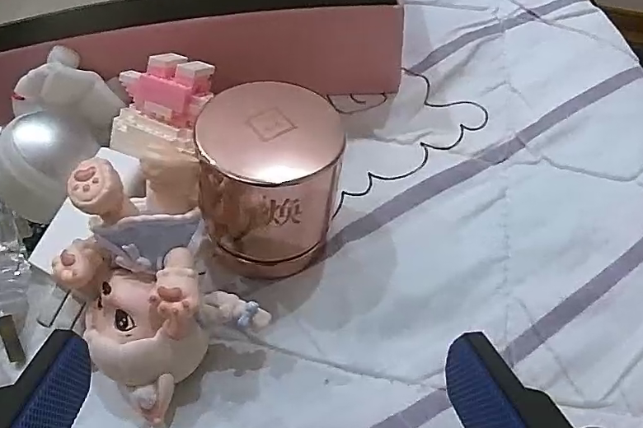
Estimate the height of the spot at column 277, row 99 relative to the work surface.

4.5 centimetres.

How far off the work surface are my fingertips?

3.1 centimetres.

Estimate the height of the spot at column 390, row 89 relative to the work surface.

0.0 centimetres.

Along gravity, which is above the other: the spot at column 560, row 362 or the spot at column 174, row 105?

The spot at column 174, row 105.

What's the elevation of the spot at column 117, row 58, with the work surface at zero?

3.2 centimetres.

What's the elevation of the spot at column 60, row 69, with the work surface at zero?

4.4 centimetres.

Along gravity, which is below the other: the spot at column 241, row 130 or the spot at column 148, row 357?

The spot at column 148, row 357.

